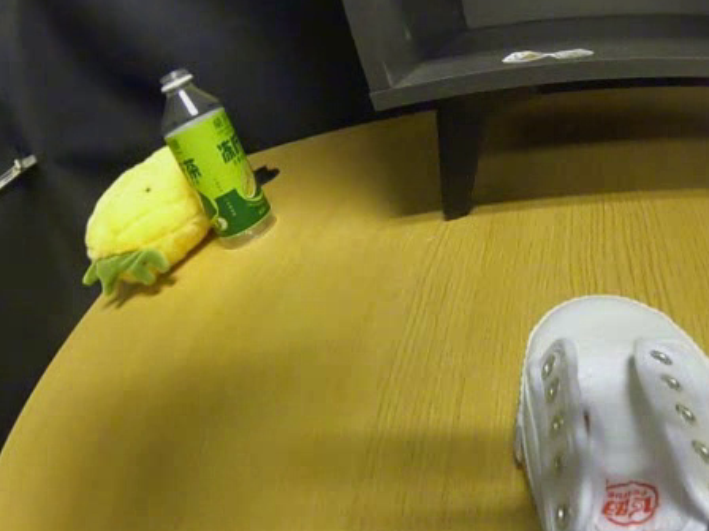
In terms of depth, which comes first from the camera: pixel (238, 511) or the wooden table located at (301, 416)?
Should be pixel (238, 511).
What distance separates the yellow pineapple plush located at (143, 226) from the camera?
That's 50.9 cm.
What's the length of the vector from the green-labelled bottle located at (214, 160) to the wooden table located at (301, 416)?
It's about 29.8 cm.
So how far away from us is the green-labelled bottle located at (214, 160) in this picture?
Depth: 47.5 cm.
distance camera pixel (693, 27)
I'd estimate 33.3 cm.
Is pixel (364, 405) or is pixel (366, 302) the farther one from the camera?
Pixel (366, 302) is the farther one.
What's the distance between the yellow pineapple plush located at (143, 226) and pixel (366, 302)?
That's roughly 28.6 cm.
